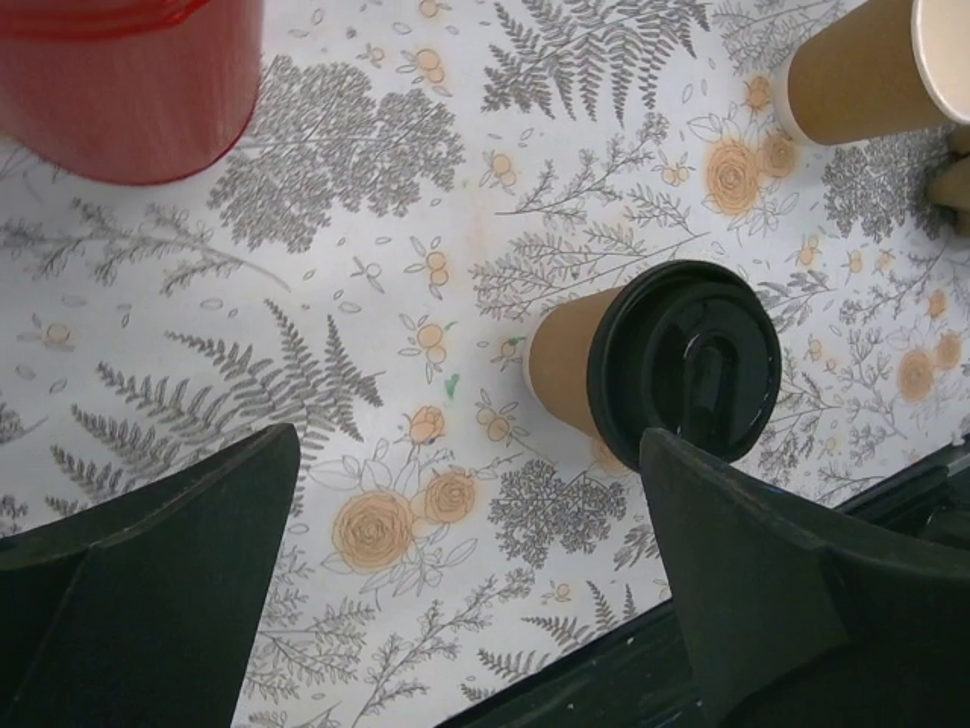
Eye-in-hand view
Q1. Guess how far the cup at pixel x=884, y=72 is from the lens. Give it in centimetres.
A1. 29.6 cm.

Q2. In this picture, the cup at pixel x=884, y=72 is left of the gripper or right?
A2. Right.

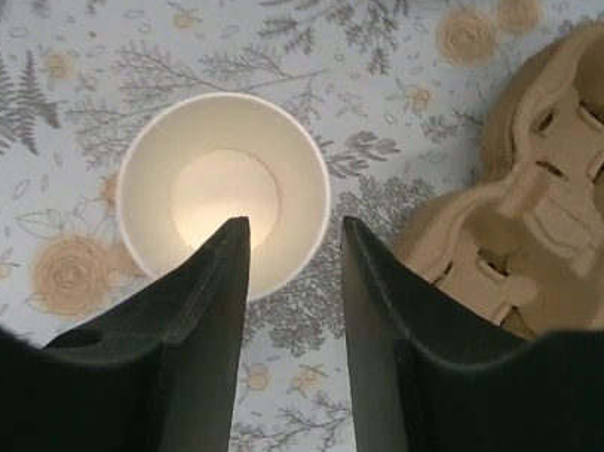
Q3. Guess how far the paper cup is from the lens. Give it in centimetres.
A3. 33.5 cm.

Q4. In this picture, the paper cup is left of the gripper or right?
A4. Left.

